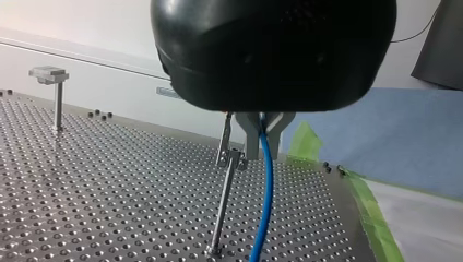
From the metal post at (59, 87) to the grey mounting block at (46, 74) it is 5.4 cm.
